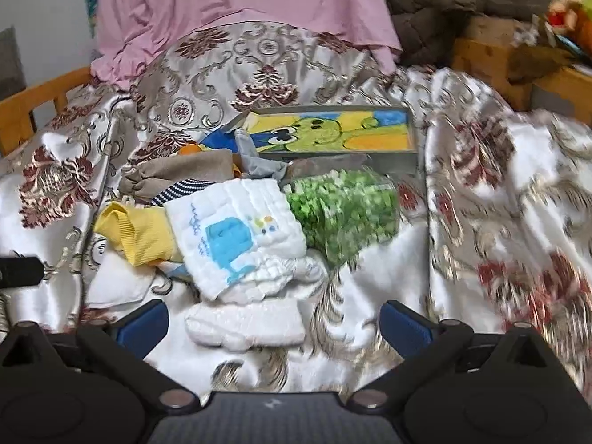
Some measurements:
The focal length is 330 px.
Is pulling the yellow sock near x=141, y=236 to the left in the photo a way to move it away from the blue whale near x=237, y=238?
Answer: yes
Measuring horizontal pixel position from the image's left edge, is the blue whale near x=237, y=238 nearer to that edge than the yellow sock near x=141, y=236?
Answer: no
